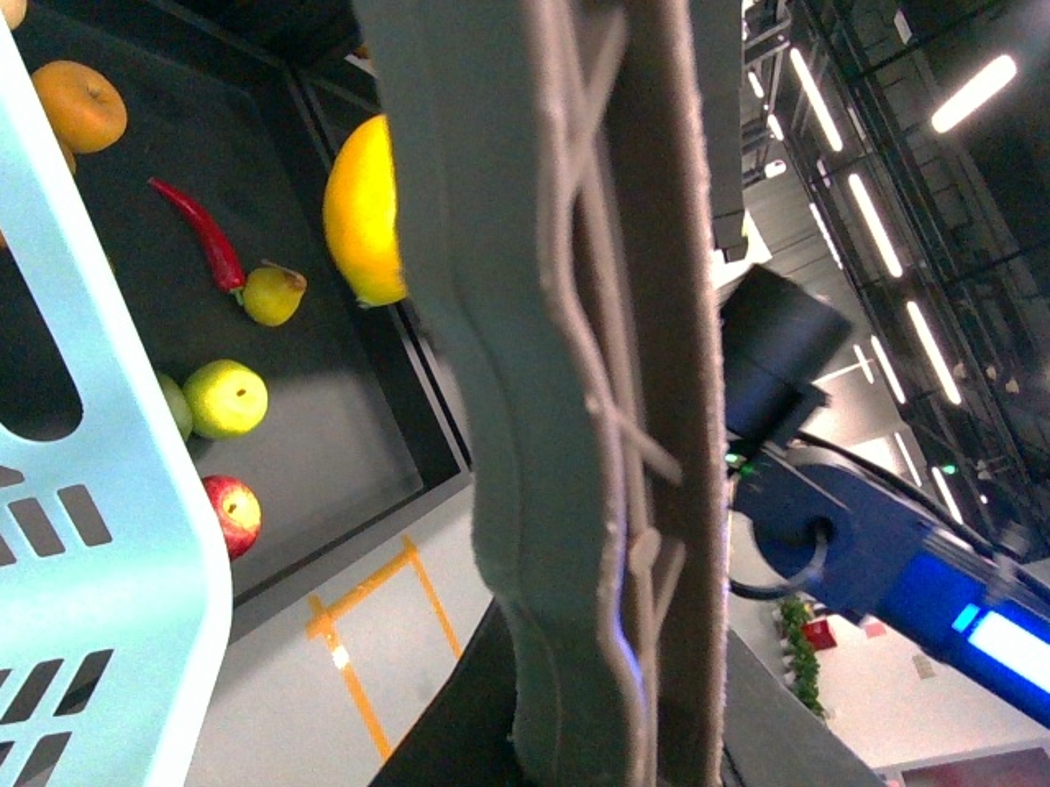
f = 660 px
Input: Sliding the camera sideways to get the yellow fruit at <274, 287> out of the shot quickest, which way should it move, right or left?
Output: right
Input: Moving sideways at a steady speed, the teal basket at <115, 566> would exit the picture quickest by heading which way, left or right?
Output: left
